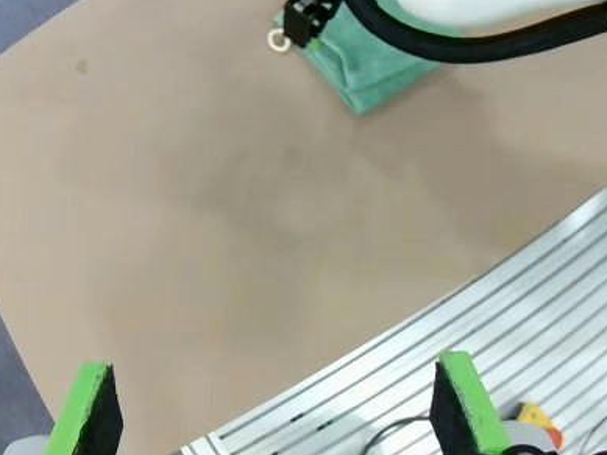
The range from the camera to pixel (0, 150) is 69.9 centimetres.
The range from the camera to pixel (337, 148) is 67.7 centimetres.
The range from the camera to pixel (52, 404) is 65.3 centimetres.
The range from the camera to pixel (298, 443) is 76.8 centimetres.
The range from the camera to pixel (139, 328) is 66.0 centimetres.
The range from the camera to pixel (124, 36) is 71.0 centimetres.
